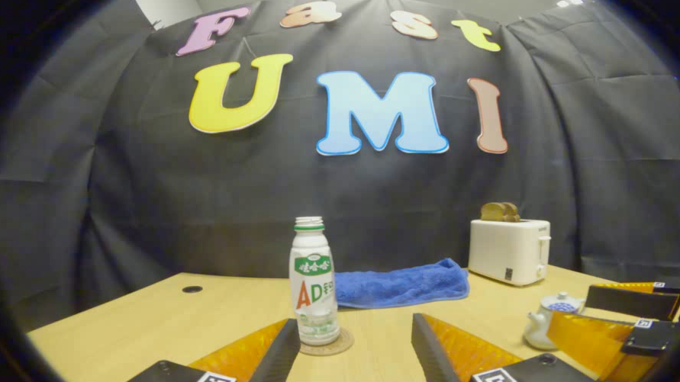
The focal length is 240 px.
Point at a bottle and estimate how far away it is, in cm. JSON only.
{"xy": [309, 262], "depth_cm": 29.6}
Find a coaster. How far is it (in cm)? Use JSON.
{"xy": [333, 348], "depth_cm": 30.3}
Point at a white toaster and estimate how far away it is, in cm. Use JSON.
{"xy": [510, 243], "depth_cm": 48.1}
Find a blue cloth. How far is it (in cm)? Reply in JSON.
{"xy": [435, 281], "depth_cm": 50.4}
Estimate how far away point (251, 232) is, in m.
0.643
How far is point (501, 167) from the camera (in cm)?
68.4
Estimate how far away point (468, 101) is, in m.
0.665
